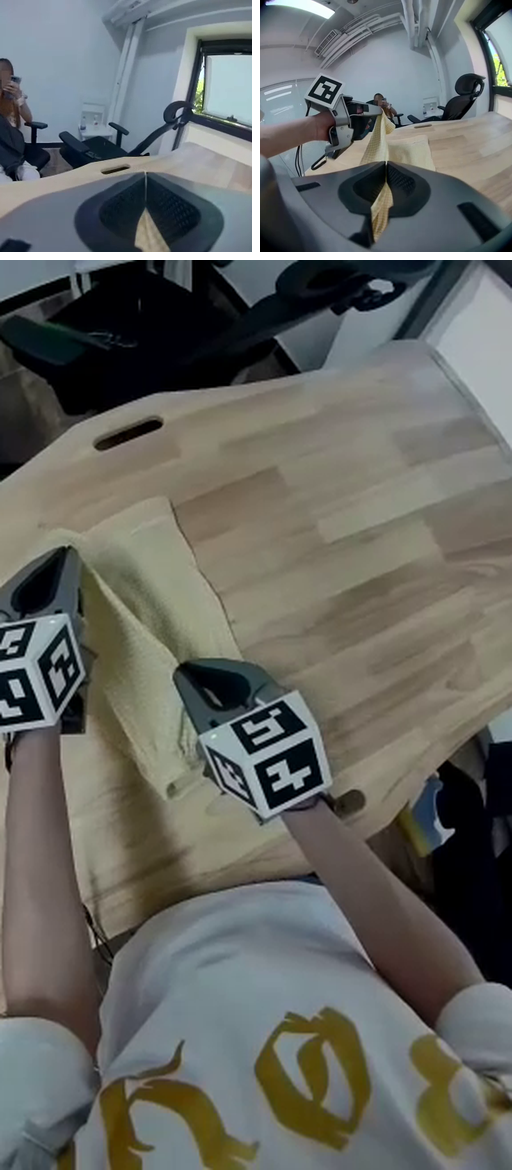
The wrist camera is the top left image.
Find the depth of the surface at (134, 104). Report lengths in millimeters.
That's 1561 millimeters.

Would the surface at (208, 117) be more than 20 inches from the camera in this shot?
Yes

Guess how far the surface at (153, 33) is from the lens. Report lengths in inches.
The depth is 50.1 inches.

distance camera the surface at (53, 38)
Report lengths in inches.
The camera is 46.1 inches from the surface at (53, 38).

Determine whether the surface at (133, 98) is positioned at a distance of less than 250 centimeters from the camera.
Yes

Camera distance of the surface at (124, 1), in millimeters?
It's about 934 millimeters away.

